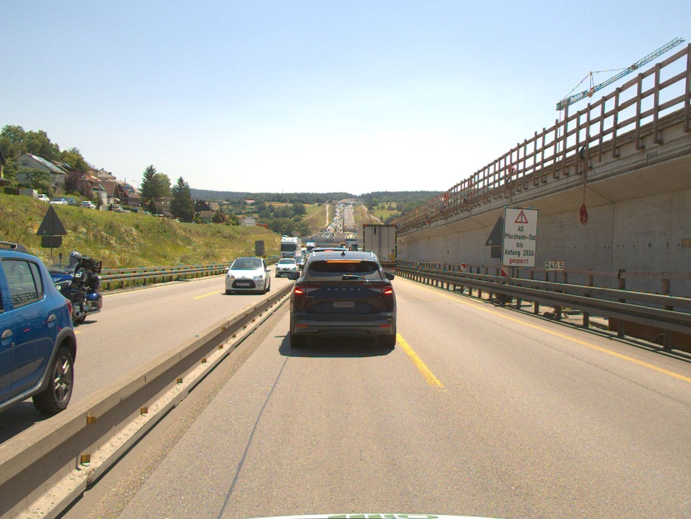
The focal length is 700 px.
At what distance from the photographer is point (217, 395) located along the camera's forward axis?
7.74 meters

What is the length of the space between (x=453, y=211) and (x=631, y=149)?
95.7 feet

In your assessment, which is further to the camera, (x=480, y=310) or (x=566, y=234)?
(x=566, y=234)

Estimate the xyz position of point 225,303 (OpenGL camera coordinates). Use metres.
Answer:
(-3.96, -1.40, -23.08)

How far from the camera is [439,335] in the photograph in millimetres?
13941

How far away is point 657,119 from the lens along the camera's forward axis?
18.0 meters

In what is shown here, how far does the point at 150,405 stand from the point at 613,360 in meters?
7.21

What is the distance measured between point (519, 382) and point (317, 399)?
276 cm

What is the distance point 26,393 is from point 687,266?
17.5 meters

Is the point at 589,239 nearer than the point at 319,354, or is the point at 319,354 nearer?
the point at 319,354

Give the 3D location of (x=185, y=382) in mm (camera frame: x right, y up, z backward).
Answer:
(-1754, -1291, -7658)

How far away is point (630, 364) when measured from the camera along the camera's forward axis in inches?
404

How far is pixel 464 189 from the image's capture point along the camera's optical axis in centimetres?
4529

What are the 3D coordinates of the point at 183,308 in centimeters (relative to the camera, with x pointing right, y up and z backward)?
(-480, -138, -2071)

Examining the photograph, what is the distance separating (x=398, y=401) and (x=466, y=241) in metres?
44.0

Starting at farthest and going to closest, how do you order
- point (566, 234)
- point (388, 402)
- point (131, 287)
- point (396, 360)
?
1. point (131, 287)
2. point (566, 234)
3. point (396, 360)
4. point (388, 402)

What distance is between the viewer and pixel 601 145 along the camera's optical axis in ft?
72.1

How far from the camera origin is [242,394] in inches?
308

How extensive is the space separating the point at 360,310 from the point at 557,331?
18.8ft

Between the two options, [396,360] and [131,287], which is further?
[131,287]

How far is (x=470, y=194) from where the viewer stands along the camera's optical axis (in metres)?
42.9

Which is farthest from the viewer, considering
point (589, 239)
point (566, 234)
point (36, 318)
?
point (566, 234)

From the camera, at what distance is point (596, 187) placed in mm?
23208
